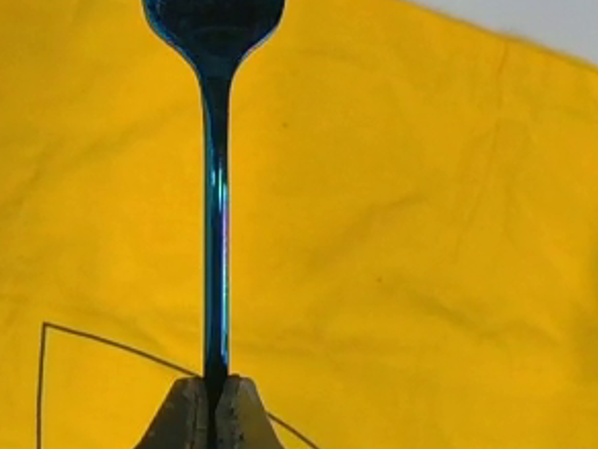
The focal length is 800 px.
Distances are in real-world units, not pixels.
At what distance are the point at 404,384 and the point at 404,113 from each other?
0.146 m

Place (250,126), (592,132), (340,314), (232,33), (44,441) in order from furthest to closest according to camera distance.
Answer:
(592,132)
(340,314)
(250,126)
(44,441)
(232,33)

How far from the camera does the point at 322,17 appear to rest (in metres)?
0.413

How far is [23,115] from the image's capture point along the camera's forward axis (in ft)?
1.160

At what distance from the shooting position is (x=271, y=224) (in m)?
0.407

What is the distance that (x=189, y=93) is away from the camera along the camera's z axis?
0.386 metres

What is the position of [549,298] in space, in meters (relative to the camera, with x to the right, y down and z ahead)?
(0.145, 0.044, 0.483)

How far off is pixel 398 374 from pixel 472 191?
0.108 metres

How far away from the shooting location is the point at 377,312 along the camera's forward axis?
43.5 cm

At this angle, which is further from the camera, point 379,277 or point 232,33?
point 379,277

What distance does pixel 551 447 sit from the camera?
49.1 cm

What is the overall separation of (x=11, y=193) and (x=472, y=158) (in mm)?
246

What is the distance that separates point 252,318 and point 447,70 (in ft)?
0.553

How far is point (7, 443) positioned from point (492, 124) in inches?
12.04

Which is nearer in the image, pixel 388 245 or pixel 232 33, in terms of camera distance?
pixel 232 33

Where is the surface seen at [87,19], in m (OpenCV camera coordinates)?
(-0.097, -0.093, 0.364)

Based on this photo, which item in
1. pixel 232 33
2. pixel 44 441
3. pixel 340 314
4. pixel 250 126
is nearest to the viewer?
pixel 232 33

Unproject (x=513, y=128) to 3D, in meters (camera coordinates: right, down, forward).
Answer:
(0.117, -0.052, 0.464)

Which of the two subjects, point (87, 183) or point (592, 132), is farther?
point (592, 132)

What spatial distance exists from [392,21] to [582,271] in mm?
189

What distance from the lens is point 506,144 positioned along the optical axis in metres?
0.464

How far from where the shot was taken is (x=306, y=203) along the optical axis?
41.5 centimetres

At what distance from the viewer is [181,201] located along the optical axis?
38.7 cm
